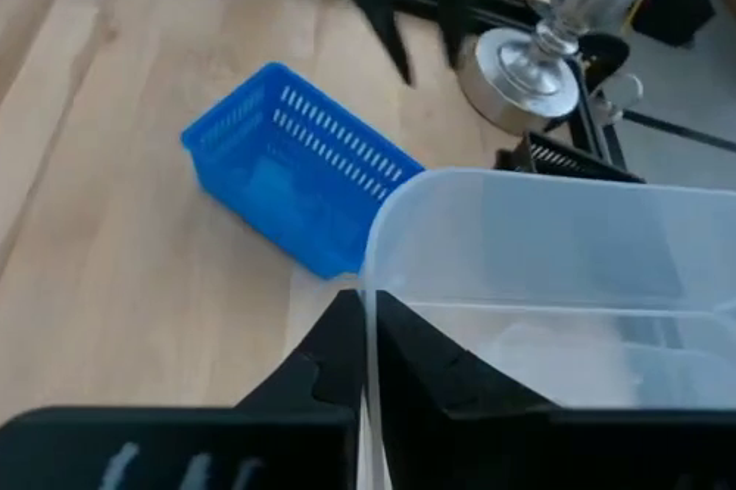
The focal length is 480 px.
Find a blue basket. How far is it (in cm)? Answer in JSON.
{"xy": [299, 167], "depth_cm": 40.3}
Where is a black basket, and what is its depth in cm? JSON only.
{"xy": [540, 156], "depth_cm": 40.9}
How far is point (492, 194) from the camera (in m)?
0.14
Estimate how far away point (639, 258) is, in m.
0.16
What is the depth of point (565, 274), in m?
0.17
